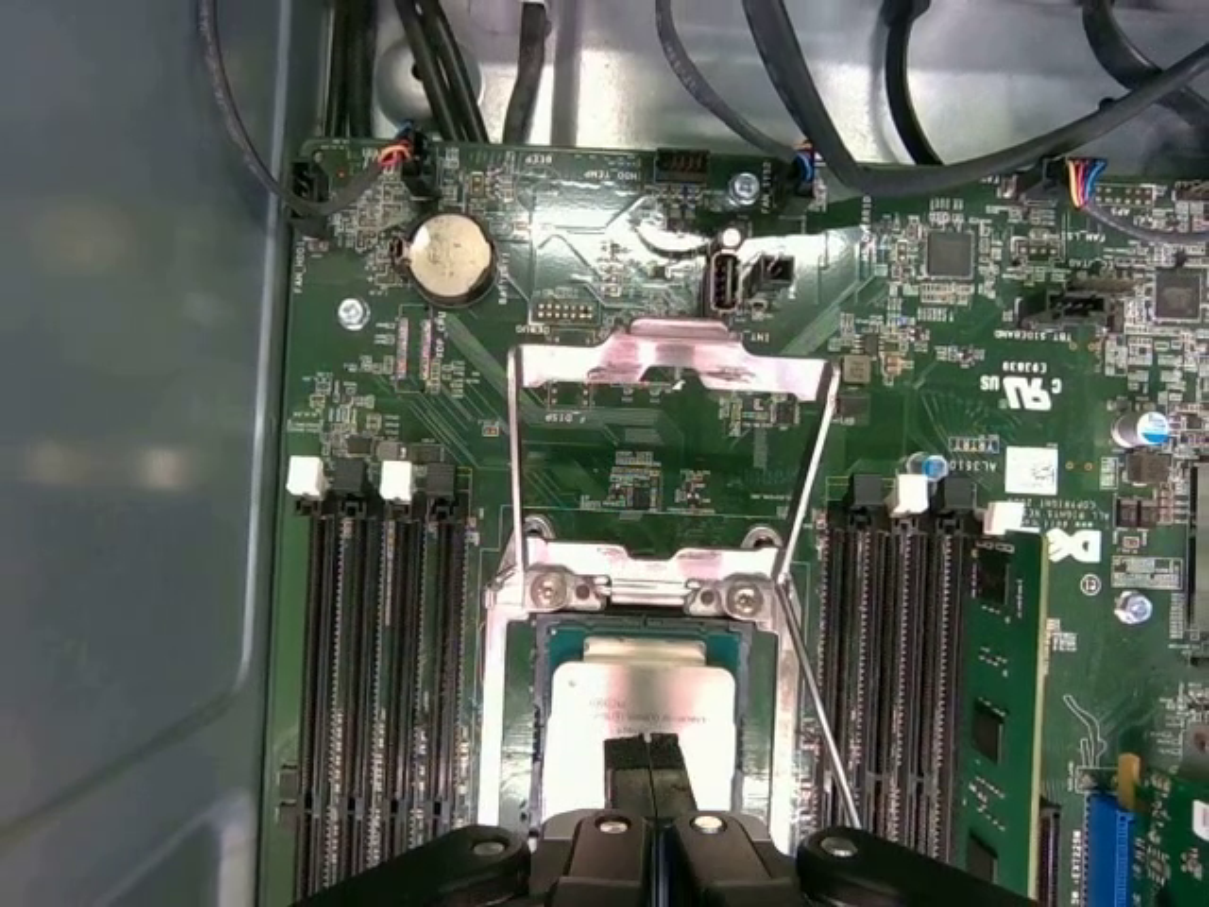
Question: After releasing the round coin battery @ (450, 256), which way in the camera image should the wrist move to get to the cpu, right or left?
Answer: Right

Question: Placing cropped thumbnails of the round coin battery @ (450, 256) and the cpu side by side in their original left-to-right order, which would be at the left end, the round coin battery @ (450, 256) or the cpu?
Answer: The round coin battery

